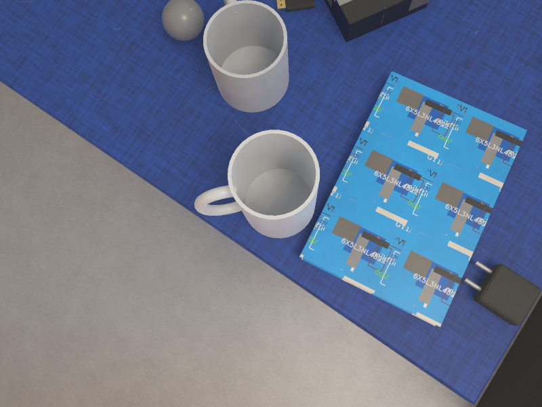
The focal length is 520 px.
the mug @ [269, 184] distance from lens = 51.5 cm.
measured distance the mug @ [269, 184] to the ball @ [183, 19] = 18.4 cm.
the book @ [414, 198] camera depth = 48.9 cm.
